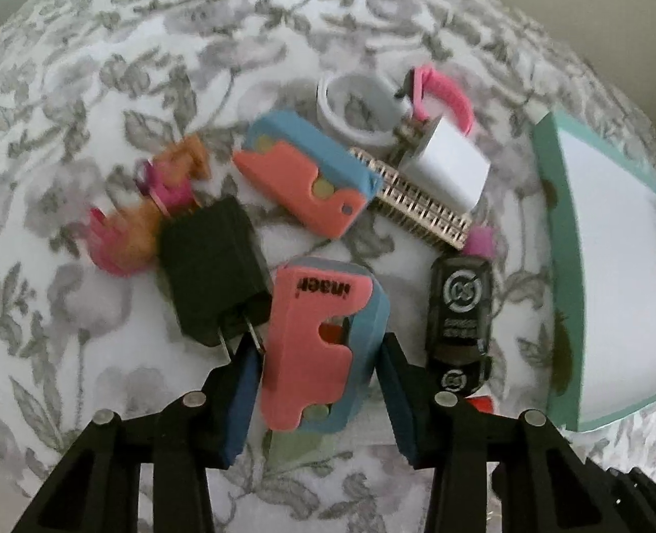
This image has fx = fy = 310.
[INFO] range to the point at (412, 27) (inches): 8.4
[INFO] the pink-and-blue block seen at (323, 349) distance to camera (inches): 3.9
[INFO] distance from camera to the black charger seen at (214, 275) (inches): 4.0
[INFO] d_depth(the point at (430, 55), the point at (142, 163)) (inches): 2.0
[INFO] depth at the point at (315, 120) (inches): 7.0
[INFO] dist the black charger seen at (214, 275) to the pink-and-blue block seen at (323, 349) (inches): 1.7
